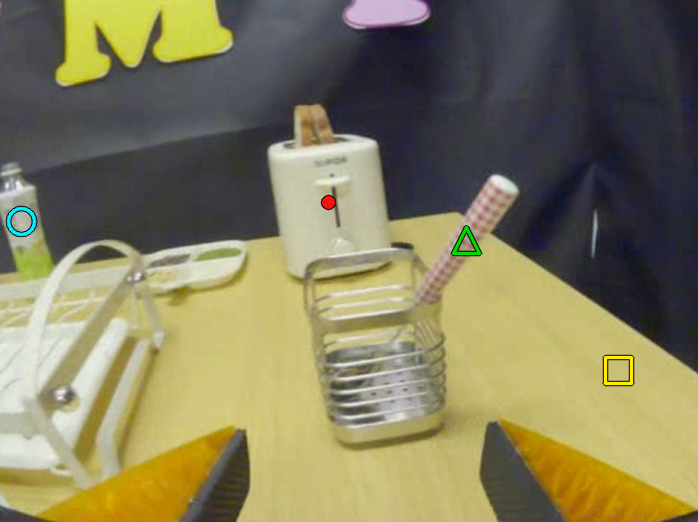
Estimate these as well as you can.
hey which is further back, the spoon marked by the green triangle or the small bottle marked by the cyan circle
small bottle

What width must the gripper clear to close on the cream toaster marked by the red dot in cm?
11.7

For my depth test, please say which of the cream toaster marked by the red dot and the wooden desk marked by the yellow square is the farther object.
cream toaster

